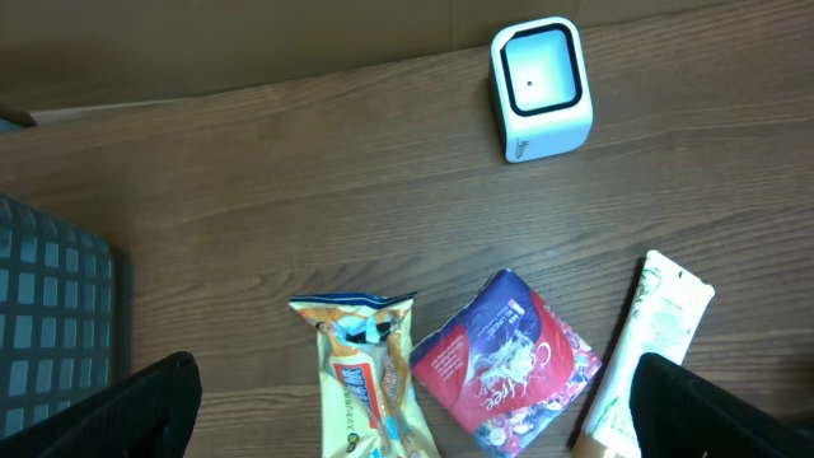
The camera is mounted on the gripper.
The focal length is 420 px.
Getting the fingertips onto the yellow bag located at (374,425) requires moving 33 mm to the left, 275 mm down and 205 mm forward.
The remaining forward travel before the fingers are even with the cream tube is 257 mm.
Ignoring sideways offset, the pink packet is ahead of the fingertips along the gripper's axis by 200 mm.
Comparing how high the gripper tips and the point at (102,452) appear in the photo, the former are higher.
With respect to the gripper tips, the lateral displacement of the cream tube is 256 mm to the right.
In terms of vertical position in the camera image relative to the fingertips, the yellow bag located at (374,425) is further down.
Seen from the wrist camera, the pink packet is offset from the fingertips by 84 mm to the right.
